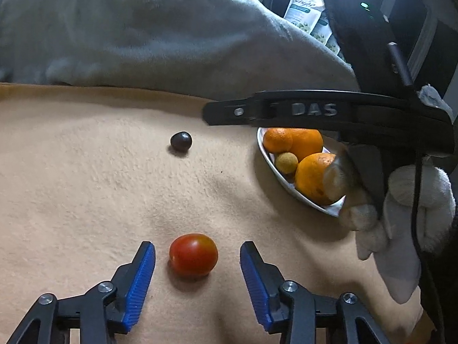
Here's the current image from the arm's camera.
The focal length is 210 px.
the depth move for the red tomato at (193, 254) to reach the plate at (332, 210), relative to the camera, is farther
If the red tomato at (193, 254) were picked up and set down at the plate at (332, 210), it would have traveled across the image to the right.
To reach the grey blanket-covered hump, the red tomato at (193, 254) would have to move horizontally in the image, toward the left.
In image terms, the vertical direction the grey blanket-covered hump must move to reach the red tomato at (193, 254) is down.
